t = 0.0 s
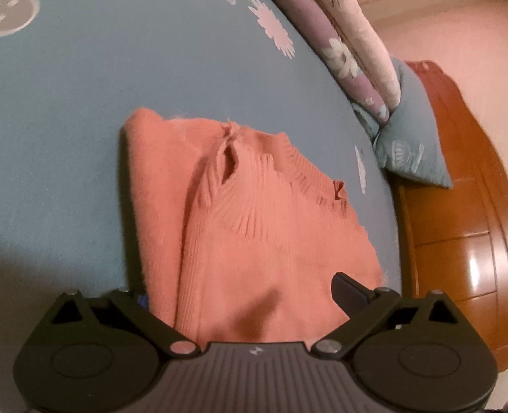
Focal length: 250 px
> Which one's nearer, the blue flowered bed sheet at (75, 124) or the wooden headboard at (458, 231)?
blue flowered bed sheet
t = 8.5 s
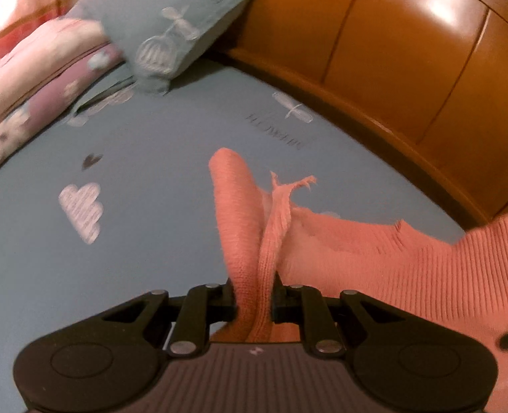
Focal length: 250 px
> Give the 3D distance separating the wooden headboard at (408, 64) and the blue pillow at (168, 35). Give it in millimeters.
508
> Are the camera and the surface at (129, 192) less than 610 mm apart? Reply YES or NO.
YES
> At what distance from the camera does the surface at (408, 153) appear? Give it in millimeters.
442
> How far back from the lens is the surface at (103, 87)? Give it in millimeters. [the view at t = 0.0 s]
119
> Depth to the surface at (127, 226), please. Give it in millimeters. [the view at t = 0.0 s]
119
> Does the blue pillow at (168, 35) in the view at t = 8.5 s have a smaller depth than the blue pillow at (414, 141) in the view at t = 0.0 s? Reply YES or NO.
YES
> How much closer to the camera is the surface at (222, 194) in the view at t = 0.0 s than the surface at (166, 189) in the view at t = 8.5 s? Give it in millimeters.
233
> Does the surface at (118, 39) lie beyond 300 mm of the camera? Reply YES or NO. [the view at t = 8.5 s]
YES
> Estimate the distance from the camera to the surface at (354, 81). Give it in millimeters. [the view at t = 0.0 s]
674
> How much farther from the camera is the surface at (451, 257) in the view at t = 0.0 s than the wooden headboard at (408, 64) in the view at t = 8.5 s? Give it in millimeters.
398
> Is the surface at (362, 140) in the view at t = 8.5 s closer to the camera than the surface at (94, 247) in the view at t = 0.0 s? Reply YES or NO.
NO
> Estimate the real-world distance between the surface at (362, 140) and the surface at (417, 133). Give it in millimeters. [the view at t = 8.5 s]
135
